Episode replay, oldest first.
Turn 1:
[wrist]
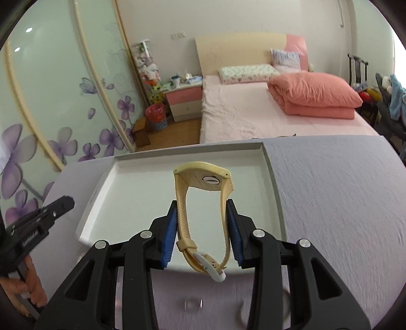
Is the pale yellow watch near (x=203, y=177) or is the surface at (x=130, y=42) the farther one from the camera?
The surface at (x=130, y=42).
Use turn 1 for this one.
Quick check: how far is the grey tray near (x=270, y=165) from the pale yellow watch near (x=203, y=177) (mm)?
139 mm.
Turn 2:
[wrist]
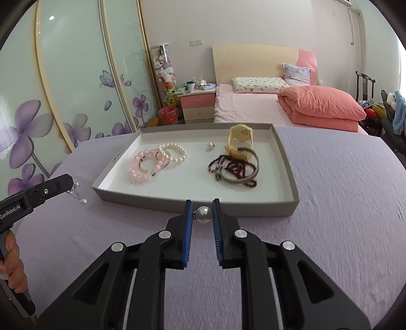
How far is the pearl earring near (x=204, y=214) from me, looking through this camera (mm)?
119 mm.
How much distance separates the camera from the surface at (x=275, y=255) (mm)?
63 mm.
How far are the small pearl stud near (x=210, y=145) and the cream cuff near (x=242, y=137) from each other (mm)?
67 mm.
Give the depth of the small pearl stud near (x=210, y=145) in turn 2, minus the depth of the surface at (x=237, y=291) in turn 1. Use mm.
177 mm.
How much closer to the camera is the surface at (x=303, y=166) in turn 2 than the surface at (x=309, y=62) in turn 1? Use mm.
1221 mm.
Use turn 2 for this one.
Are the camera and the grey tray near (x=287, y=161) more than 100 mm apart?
Yes.
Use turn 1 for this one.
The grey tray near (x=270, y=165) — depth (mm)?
213 mm.
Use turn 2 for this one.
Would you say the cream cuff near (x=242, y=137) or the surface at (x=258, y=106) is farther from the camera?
The surface at (x=258, y=106).
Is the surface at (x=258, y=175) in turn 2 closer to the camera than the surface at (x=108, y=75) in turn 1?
Yes.
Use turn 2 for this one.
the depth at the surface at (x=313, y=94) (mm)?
815 mm.
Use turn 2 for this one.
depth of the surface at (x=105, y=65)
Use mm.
1022 mm.
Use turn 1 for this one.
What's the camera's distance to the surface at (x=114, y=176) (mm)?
313 mm.
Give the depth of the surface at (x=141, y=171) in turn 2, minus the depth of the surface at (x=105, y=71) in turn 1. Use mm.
-858 mm.
